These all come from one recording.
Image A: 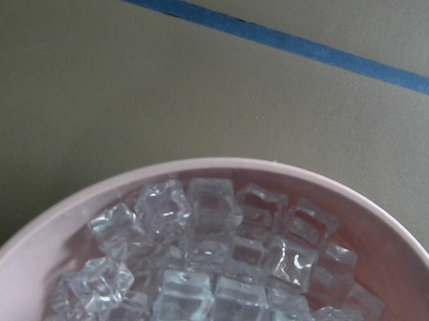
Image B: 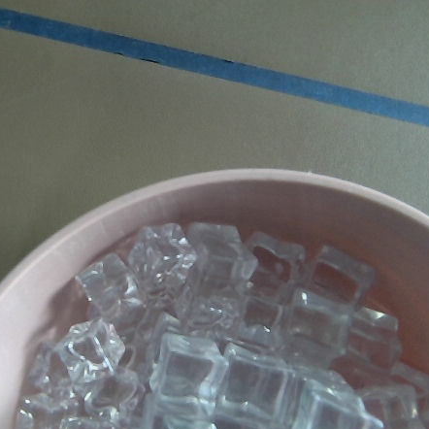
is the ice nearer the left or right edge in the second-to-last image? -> right
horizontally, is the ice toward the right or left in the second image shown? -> left
